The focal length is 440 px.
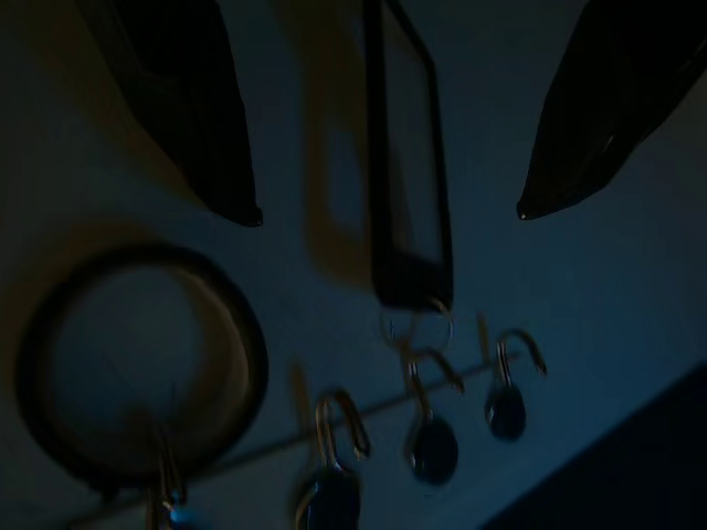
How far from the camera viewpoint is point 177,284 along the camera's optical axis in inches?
3.86

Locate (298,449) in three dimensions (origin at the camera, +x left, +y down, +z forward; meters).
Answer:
(0.015, 0.048, 0.118)

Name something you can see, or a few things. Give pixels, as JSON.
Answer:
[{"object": "tag", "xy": [408, 188]}]

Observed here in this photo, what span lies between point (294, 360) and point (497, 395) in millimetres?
106

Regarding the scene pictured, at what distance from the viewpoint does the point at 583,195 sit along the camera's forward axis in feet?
0.310

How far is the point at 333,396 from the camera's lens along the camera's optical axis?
12.7 cm

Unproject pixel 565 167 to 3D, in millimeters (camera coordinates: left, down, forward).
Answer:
(-44, -22, 92)

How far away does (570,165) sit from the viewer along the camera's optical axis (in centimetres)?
9.0

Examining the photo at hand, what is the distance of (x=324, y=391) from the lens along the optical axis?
0.125m

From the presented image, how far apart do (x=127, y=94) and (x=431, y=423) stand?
13.5 centimetres

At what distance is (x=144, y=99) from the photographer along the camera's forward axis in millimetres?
71

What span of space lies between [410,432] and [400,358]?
2.6cm

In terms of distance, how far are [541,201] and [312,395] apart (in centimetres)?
7.8

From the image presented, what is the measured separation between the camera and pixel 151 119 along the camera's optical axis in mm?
75

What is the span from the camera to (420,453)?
0.495 feet
